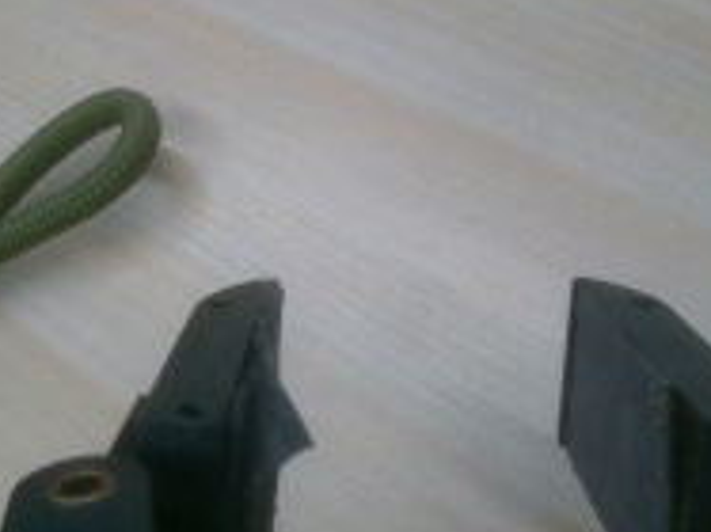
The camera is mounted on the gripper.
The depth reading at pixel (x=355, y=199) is 16.1 centimetres.
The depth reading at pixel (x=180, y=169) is 17.4 centimetres.
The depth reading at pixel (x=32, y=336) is 16.5 centimetres.
